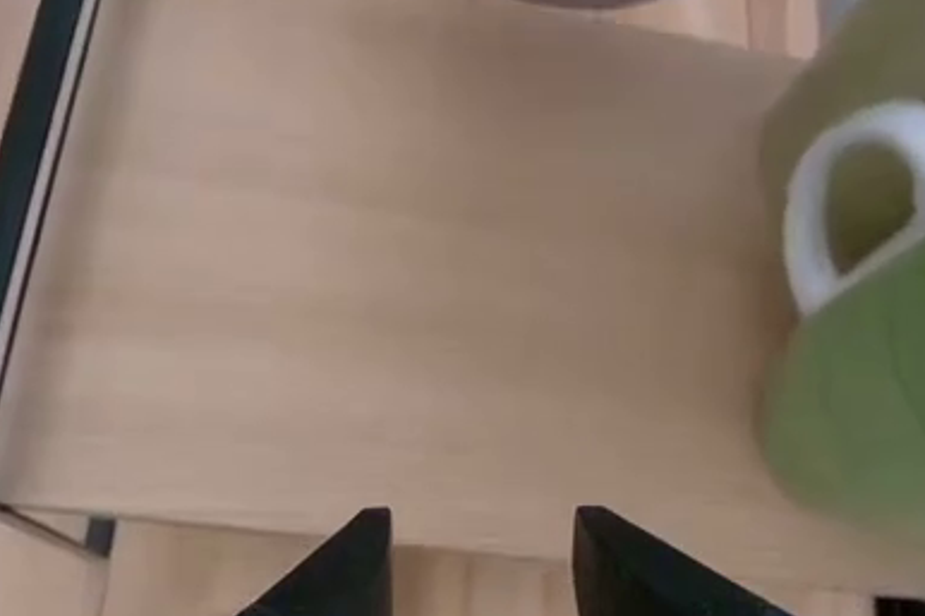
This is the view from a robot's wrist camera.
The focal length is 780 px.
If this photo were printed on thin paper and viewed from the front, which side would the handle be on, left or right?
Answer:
right
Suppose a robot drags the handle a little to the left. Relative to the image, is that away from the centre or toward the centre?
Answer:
toward the centre
